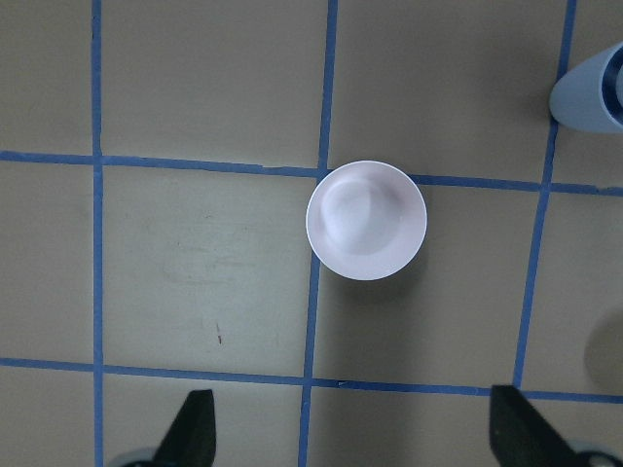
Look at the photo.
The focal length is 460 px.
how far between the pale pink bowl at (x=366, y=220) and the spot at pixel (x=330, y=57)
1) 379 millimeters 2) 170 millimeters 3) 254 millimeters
2
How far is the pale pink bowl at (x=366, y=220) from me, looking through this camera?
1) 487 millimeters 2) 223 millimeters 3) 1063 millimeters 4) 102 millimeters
1
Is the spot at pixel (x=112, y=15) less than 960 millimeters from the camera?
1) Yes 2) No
1
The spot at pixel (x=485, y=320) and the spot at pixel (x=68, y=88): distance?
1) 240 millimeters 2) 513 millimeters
2
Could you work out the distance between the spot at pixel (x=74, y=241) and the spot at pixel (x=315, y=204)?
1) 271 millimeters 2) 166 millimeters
1
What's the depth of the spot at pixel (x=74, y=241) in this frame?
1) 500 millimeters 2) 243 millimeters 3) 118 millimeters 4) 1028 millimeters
1
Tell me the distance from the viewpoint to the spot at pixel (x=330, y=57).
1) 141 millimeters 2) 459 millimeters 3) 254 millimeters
2
